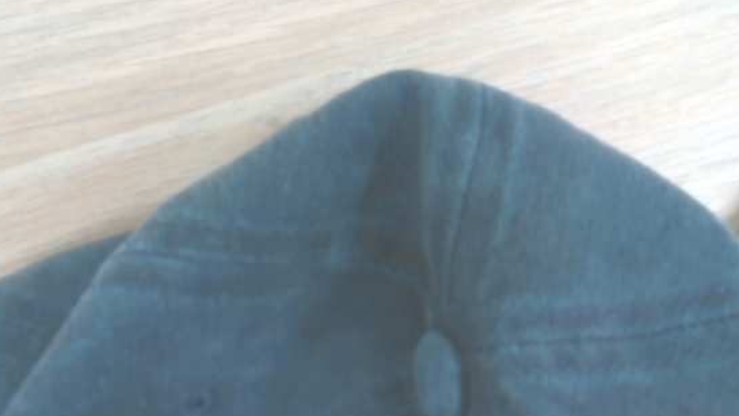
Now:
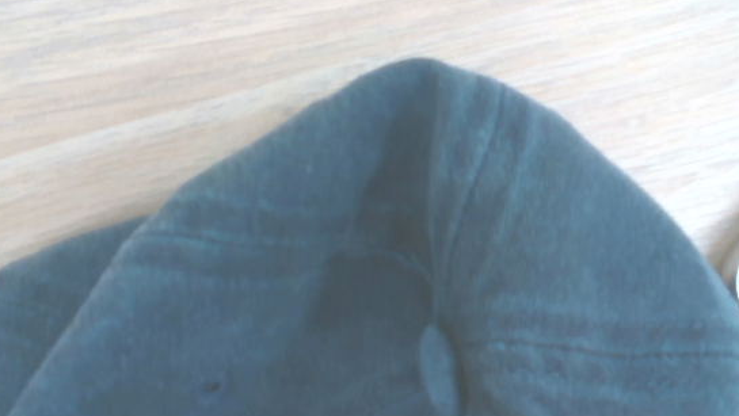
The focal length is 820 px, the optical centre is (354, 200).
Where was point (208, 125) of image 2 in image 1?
[193, 137]
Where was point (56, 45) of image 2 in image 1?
[39, 60]
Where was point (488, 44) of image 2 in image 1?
[474, 48]
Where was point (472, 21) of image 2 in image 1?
[457, 25]
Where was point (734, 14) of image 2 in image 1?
[726, 11]
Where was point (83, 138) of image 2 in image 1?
[68, 153]
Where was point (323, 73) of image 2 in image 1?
[308, 82]
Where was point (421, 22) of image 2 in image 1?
[405, 28]
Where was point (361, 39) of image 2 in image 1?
[345, 47]
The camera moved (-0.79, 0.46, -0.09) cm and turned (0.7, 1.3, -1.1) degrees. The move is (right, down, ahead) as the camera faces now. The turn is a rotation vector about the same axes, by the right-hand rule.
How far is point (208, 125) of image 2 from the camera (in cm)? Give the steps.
In image 1: (193, 137)
Lens distortion: small
With the camera's turn undone = (193, 137) rotated by (-0.7, -1.3, 1.1) degrees = (175, 144)
Shift in x = 175 - 208 = -33 px
Pixels from centre = 175 - 354 = -179 px
Depth = (focal length × move right - pixels from centre × move ahead) / shift = (820 × (-0.79) - (-179) × (-0.09)) / (-33) = (-647.8 - 16.11) / (-33) = -663.91 / (-33) = 20.1 cm
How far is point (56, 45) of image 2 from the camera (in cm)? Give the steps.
In image 1: (39, 60)
Lens distortion: small
With the camera's turn undone = (39, 60) rotated by (-0.7, -1.3, 1.1) degrees = (21, 63)
Shift in x = 21 - 56 = -35 px
Pixels from centre = 21 - 354 = -333 px
Depth = (focal length × move right - pixels from centre × move ahead) / shift = (820 × (-0.79) - (-333) × (-0.09)) / (-35) = (-647.8 - 29.97) / (-35) = -677.77 / (-35) = 19.4 cm
